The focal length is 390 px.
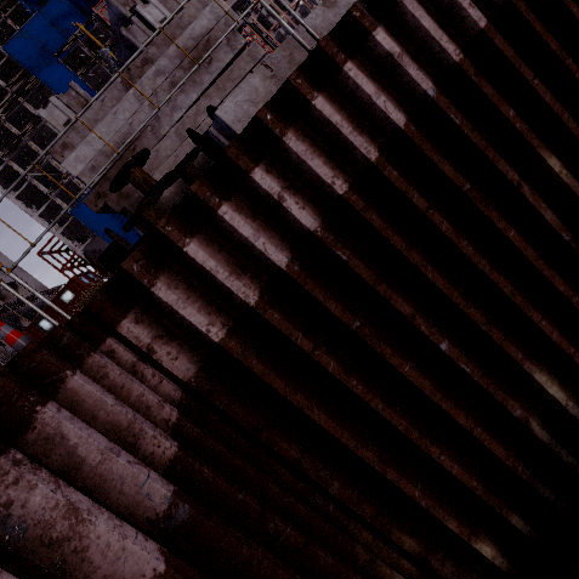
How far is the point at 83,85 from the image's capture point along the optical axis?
5282 cm

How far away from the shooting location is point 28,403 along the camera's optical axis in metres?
2.08

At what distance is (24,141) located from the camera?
53.6 m

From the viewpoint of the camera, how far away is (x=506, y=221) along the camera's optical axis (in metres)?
4.62

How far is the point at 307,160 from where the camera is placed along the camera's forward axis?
12.9 ft

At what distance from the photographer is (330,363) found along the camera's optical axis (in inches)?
169

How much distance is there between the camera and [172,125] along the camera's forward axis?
6.44 meters

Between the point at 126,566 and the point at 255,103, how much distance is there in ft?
13.6

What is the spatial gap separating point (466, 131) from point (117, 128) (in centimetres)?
539

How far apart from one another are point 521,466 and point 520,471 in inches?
2.4

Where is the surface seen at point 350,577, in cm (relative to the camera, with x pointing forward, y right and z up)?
(329, 46, -222)

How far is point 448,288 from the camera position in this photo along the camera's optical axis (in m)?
4.51

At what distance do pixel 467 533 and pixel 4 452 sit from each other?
5144mm

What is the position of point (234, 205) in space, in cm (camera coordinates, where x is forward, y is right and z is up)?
(389, -57, 87)

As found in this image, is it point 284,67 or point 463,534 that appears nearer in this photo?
point 284,67

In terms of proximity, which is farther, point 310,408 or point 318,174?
point 310,408

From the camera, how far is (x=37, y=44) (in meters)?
53.9

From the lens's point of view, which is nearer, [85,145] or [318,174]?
[318,174]

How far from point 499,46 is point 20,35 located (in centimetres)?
7426

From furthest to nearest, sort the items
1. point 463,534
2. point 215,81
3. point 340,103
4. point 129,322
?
point 215,81 → point 463,534 → point 340,103 → point 129,322

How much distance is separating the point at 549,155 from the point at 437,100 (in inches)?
61.7

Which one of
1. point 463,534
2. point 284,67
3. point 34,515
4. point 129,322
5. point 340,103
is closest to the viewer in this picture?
point 34,515

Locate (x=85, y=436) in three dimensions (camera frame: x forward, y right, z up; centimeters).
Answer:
(219, -114, -81)
